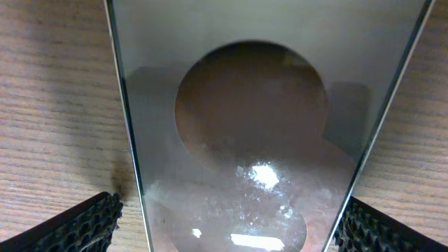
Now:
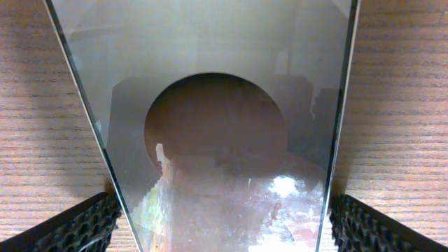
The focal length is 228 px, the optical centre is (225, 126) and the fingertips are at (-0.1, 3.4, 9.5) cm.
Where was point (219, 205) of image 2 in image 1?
[238, 186]
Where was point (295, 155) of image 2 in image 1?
[329, 142]
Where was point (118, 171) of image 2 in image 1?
[141, 144]
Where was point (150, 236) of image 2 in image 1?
[160, 211]
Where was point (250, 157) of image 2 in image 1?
[282, 138]
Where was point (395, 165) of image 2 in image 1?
[419, 168]
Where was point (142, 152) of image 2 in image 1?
[170, 124]
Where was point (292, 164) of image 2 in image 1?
[324, 151]
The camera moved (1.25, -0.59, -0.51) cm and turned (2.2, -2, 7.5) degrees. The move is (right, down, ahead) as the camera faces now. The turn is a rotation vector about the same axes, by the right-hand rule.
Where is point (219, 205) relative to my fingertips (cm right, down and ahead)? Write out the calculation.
Same point in image 1: (238, 186)
Lens distortion: small
With the camera's turn undone = (238, 186) rotated by (-2.2, 2, -7.5) degrees = (255, 193)
Parallax in x = 255 − 219 = 36 px
Pixels from centre = 255 − 225 = 30 px
Depth = (focal length × move right − pixels from centre × move ahead) / parallax = (228 × 1.25 − 30 × (-0.51)) / 36 = (285 − (-15.3)) / 36 = 300.3 / 36 = 8.3 cm
Right of the camera = (x − centre x) × depth / focal length = (219 − 225) × 8.3 / 228 = -0.2 cm
Down from the camera = (y − centre y) × depth / focal length = (205 − 126) × 8.3 / 228 = 2.9 cm
From the fingertips = (right, down, depth) − fingertips = (-0.2, 2.9, 8.3) − (-0.1, 3.4, 9.5) = (-0.1, -0.5, -1.2) cm
Between the fingers? yes
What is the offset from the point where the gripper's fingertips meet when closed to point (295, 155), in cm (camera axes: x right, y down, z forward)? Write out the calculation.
Same point in image 1: (329, 142)
Lens distortion: small
With the camera's turn undone = (329, 142) rotated by (-2.2, 2, -7.5) degrees = (341, 137)
Parallax in x = 341 − 295 = 46 px
Pixels from centre = 341 − 225 = 116 px
Depth = (focal length × move right − pixels from centre × move ahead) / parallax = (228 × 1.25 − 116 × (-0.51)) / 46 = (285 − (-59.16)) / 46 = 344.16 / 46 = 7.5 cm
Right of the camera = (x − centre x) × depth / focal length = (295 − 225) × 7.5 / 228 = 2.3 cm
Down from the camera = (y − centre y) × depth / focal length = (155 − 126) × 7.5 / 228 = 1.0 cm
From the fingertips = (right, down, depth) − fingertips = (2.3, 1.0, 7.5) − (-0.1, 3.4, 9.5) = (2.4, -2.4, -2.0) cm
Between the fingers? no
